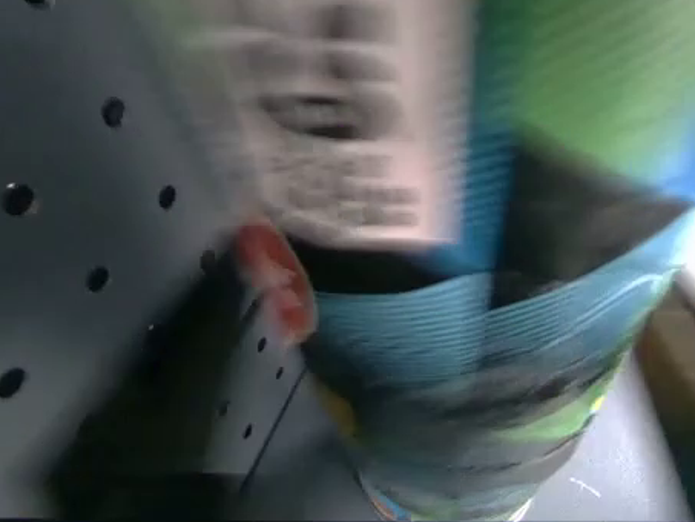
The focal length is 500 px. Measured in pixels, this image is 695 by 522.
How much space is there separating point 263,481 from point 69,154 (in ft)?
0.456

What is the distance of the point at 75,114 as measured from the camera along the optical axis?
0.317ft

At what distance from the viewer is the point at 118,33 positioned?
10.1cm

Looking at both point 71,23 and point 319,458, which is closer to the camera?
point 71,23

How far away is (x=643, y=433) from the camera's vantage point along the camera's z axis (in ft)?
0.616

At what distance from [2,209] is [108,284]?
2.9 cm

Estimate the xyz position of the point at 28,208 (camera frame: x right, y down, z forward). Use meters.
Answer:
(-0.056, -0.009, 0.093)

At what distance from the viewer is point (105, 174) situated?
0.347 feet

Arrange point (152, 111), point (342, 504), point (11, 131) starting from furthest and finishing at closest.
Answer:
point (342, 504) → point (152, 111) → point (11, 131)

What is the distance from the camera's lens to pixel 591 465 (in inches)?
7.19

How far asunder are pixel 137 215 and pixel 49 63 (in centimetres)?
3.5

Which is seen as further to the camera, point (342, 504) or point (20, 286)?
point (342, 504)

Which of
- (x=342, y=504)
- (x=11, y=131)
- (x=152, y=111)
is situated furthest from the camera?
(x=342, y=504)

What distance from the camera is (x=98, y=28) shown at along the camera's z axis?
97mm

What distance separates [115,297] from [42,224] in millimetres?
25

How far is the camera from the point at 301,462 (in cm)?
19.3

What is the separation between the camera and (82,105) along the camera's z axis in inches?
3.84

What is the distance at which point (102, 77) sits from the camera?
0.100 metres

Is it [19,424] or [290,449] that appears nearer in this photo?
[19,424]

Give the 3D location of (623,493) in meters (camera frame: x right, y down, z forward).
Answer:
(0.100, 0.085, 0.176)

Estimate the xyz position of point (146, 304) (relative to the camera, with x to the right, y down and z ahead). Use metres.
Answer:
(-0.048, 0.011, 0.126)

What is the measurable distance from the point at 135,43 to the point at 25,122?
0.093ft
